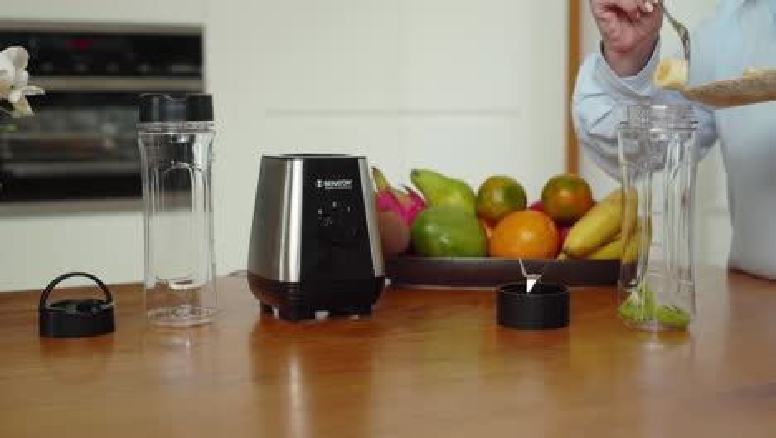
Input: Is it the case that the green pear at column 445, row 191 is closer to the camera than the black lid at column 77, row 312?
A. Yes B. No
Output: B
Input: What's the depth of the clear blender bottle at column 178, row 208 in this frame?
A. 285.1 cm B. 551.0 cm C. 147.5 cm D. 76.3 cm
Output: C
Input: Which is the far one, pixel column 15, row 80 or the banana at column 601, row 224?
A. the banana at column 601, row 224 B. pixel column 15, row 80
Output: A
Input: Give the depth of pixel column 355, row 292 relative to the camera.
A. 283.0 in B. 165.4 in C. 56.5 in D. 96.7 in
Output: C
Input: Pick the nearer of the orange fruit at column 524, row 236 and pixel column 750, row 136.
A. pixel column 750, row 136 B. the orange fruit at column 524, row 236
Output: B
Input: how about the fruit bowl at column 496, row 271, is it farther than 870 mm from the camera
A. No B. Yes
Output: B
